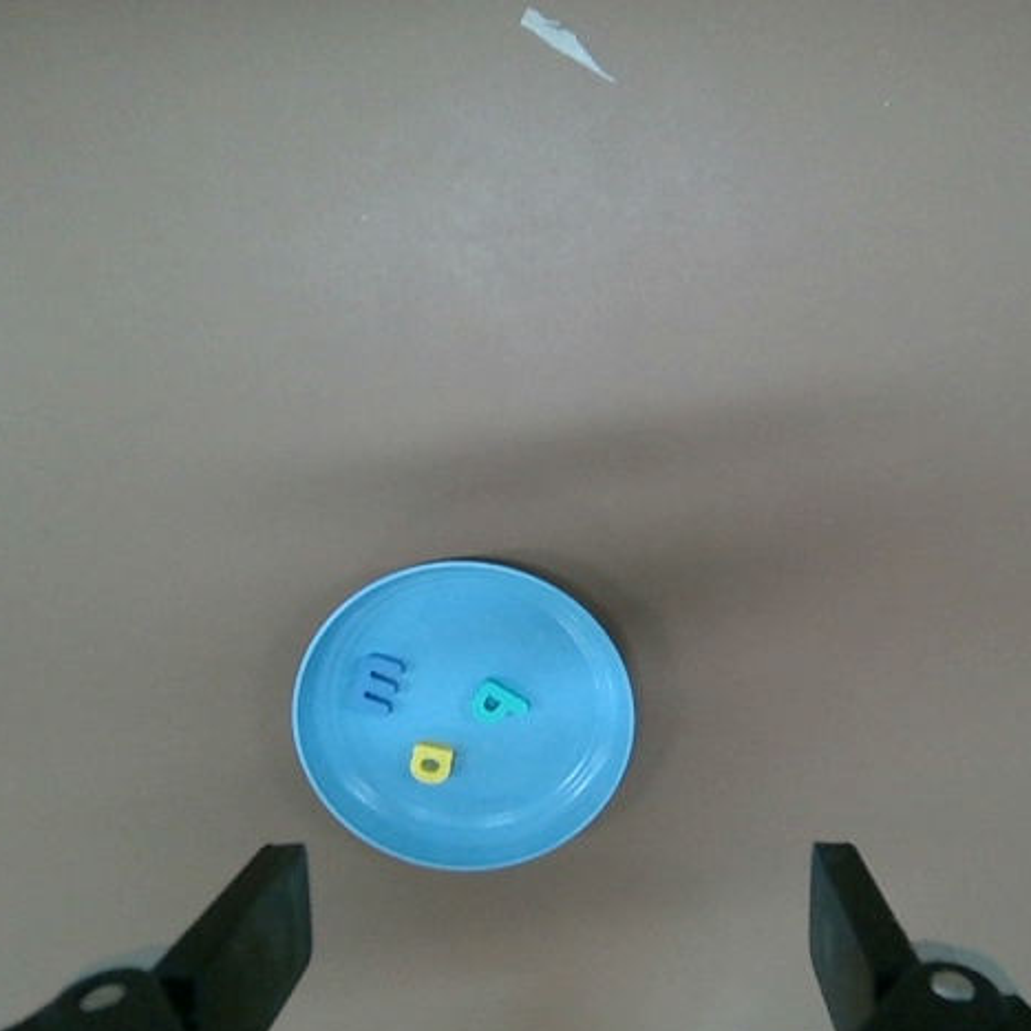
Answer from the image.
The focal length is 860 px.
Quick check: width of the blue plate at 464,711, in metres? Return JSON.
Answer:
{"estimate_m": 0.197}
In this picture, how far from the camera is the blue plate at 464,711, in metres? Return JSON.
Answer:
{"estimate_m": 0.519}
